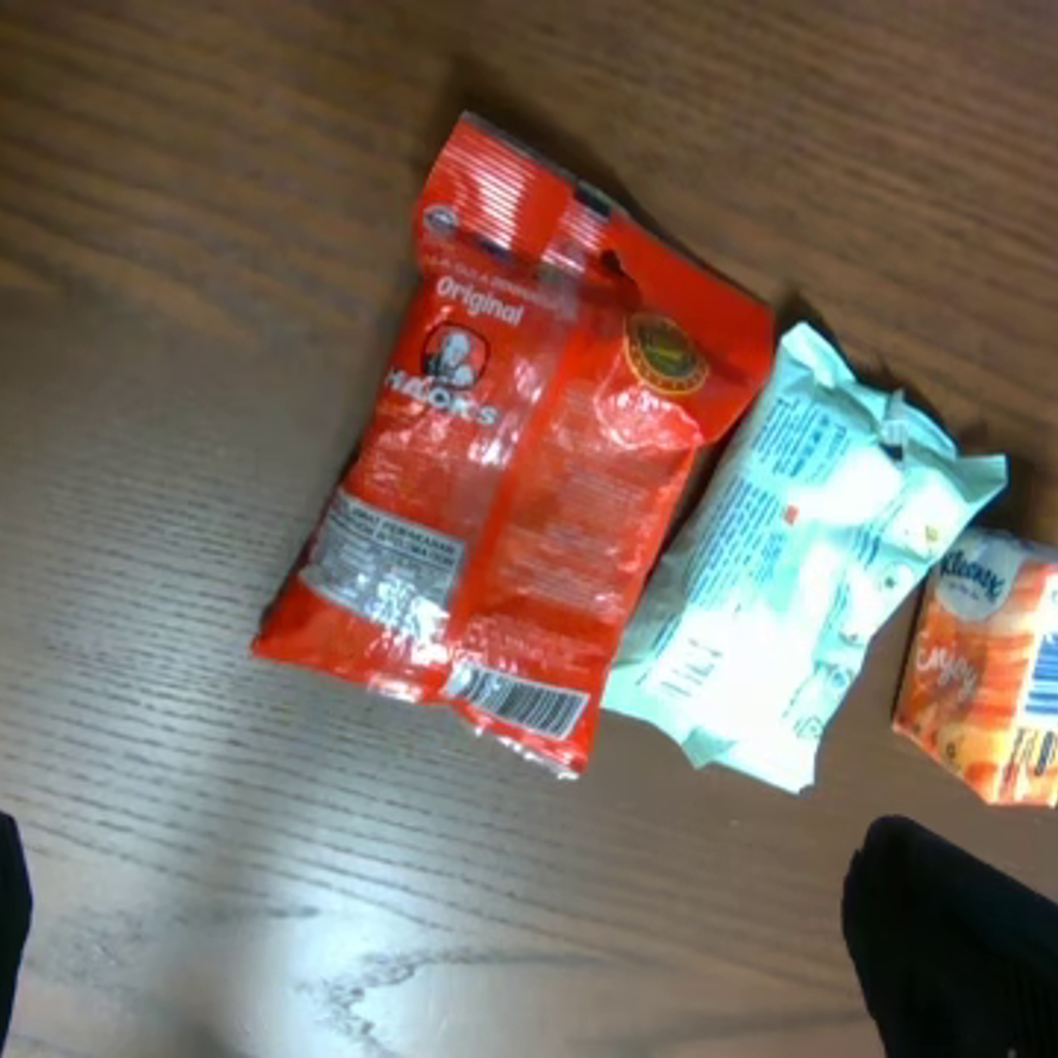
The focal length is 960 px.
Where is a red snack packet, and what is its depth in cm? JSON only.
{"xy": [509, 442], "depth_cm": 26.3}
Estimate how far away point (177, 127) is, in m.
0.27
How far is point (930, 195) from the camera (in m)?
0.29
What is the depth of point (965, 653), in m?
0.29
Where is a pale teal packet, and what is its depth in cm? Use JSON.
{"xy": [797, 574], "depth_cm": 28.5}
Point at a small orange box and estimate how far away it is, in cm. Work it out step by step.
Location: (1006, 677)
Edges: (963, 780), (1037, 547)
Apparent size = sqrt((1037 - 963)^2 + (780 - 547)^2) = 244 px
Actual size: about 7.3 cm
Depth = focal length * actual size / apparent size = 960 * 7.3 / 244 = 28.7 cm
